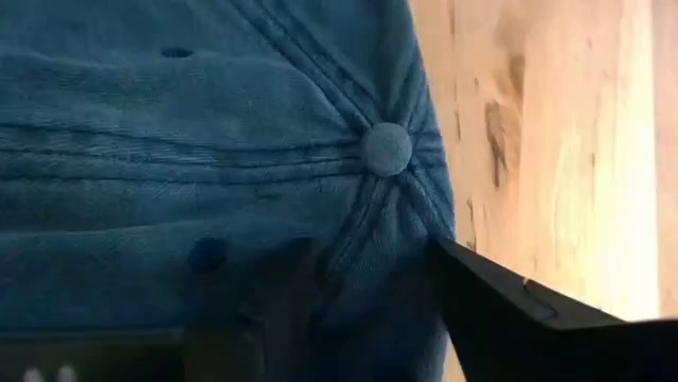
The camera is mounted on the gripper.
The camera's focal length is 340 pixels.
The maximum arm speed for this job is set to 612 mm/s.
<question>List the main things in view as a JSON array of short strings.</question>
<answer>["blue fabric cap", "wooden surface", "black gripper parts"]</answer>
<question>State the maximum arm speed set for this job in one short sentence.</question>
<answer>The maximum arm speed is 612 mm/s.</answer>
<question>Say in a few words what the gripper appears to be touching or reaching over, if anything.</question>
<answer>A blue fabric cap</answer>
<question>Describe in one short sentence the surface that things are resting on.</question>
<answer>It is a light wooden surface with visible grain and a dark knot.</answer>
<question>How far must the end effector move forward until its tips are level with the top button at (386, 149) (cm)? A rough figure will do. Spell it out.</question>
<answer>one centimetre</answer>
